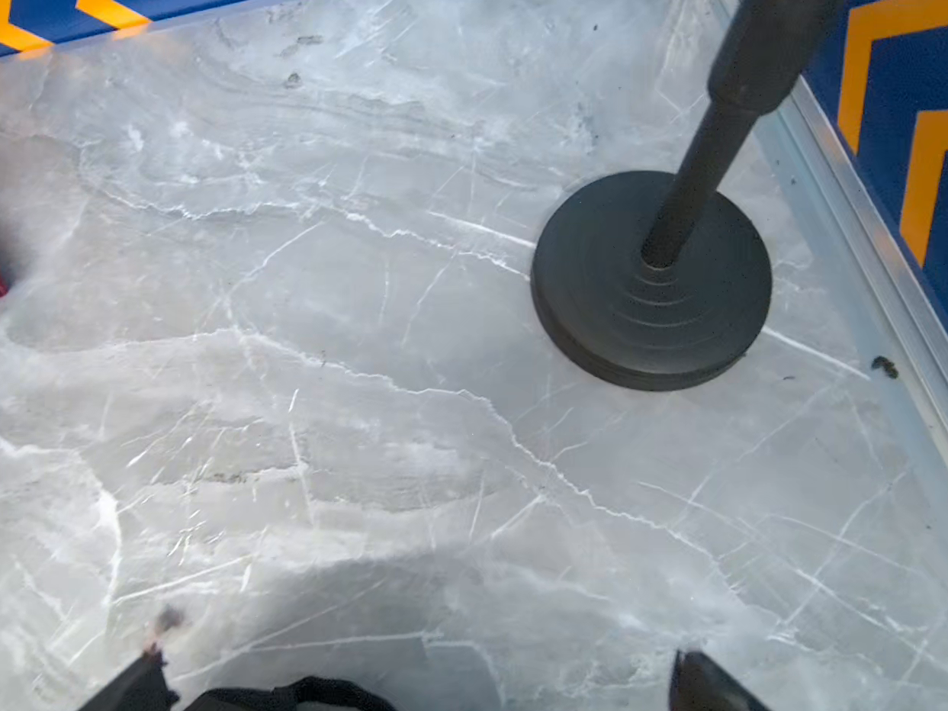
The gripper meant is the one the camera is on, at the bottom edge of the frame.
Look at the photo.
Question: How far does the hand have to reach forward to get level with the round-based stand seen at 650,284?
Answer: around 18.1 cm

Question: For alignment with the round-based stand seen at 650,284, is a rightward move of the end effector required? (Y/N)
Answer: Y

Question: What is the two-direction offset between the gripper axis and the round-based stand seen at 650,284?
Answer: right 11.0 cm, up 2.0 cm

